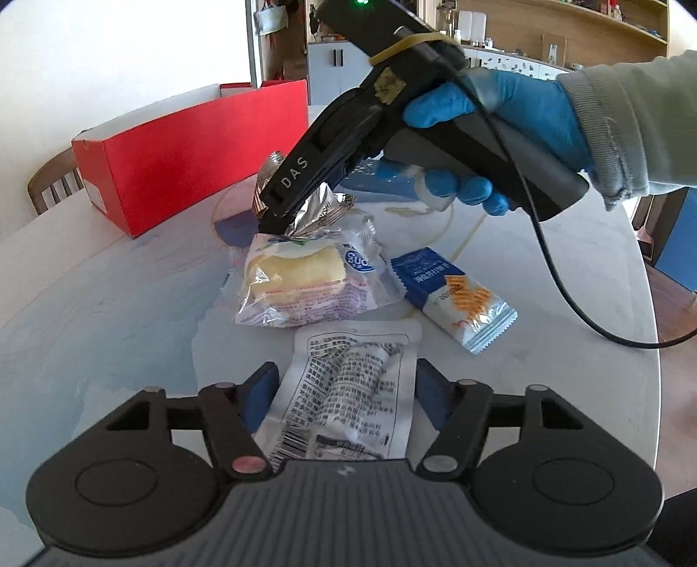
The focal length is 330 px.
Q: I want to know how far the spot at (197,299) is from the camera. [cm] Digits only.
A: 21.8
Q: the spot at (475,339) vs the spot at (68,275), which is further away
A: spot at (68,275)
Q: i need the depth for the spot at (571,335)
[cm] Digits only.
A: 18.6
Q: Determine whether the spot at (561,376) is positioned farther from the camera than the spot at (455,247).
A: No
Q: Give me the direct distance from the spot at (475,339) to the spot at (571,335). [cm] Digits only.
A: 8.4
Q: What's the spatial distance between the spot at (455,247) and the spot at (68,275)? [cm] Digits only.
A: 37.8
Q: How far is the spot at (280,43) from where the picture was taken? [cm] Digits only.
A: 242.6
